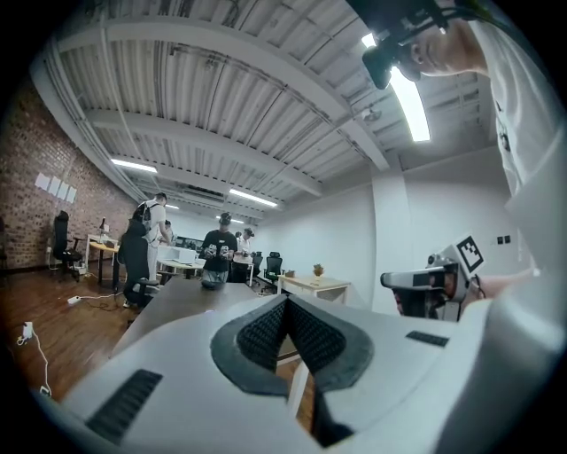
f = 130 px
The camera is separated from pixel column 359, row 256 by 89 inches.
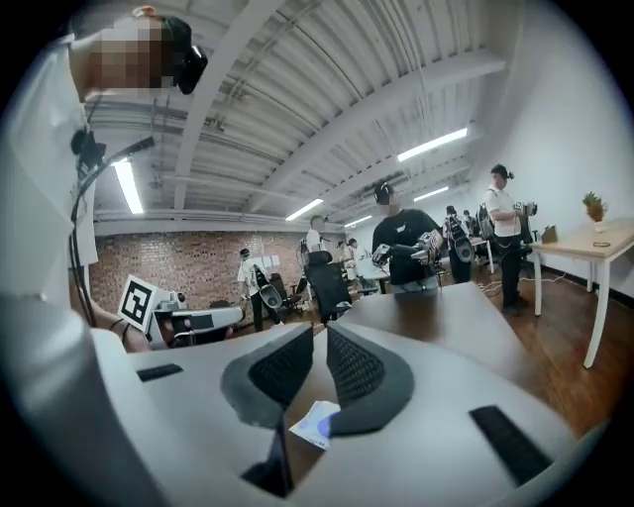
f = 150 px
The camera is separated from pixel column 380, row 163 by 115 inches.
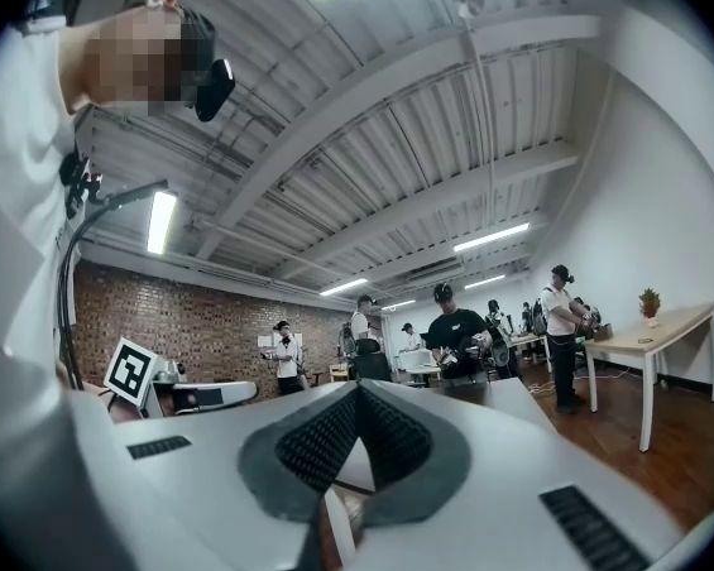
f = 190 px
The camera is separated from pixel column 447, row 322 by 61 inches.
